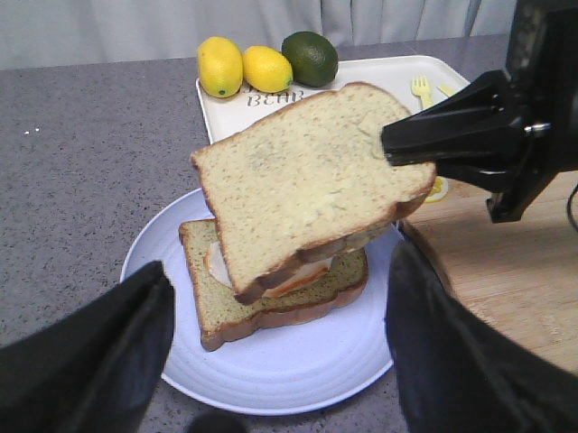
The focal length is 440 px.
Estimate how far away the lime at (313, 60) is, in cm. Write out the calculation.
Real size ≈ 7.8 cm
Edges: (300, 31), (324, 85)
Size in pixels = √((324 − 300)² + (85 − 31)²) = 59 px
Depth = focal length × real size ÷ size in pixels = 440 × 7.8 ÷ 59 = 58.2 cm
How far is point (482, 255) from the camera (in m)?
0.373
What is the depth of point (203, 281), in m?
0.333
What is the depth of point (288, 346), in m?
0.320
